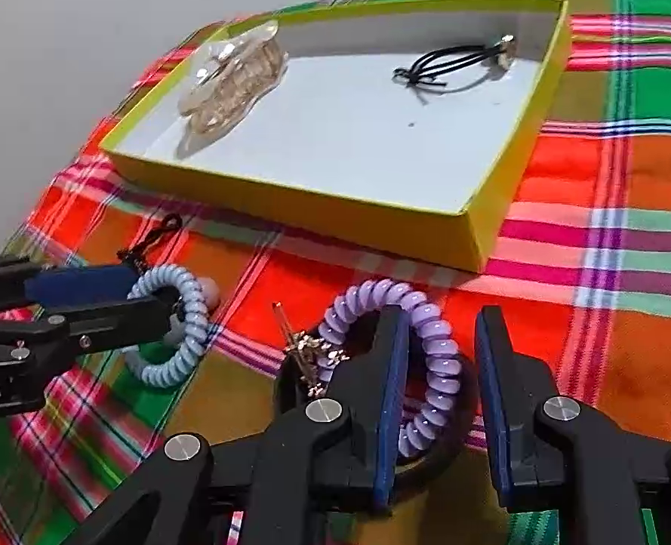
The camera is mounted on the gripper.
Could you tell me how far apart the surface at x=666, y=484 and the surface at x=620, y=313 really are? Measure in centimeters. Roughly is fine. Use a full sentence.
As the crow flies, the surface at x=666, y=484 to the surface at x=620, y=313 is 8 centimetres.
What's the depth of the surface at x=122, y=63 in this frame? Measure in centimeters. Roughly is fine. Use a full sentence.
Measured from the camera, the surface at x=122, y=63 is 87 centimetres away.
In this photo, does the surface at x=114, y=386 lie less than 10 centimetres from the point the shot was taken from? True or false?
false
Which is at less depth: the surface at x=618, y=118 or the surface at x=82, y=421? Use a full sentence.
Between the surface at x=618, y=118 and the surface at x=82, y=421, the one that comes first in depth is the surface at x=618, y=118.
